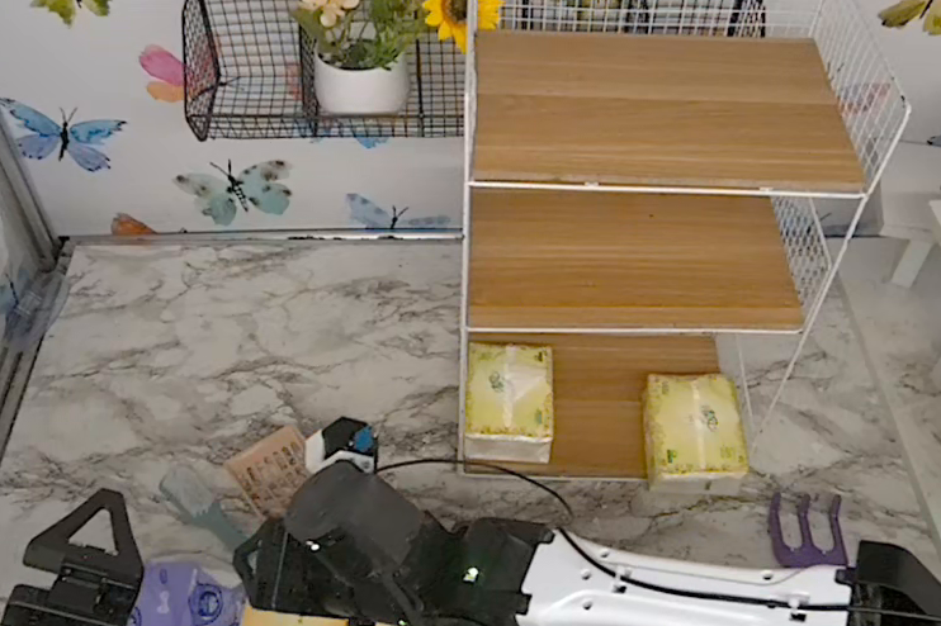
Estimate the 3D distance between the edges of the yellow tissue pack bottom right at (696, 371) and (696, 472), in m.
0.110
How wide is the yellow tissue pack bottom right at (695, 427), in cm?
10.6
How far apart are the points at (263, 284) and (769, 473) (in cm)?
63.7
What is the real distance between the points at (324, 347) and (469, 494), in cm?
26.1
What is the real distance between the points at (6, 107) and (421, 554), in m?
0.815
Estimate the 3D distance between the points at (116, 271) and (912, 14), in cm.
97.2
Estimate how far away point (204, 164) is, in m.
1.188
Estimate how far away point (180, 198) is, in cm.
122.3
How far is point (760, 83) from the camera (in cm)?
78.1
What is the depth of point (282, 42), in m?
0.906
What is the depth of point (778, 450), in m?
1.041
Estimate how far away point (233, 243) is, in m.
1.245
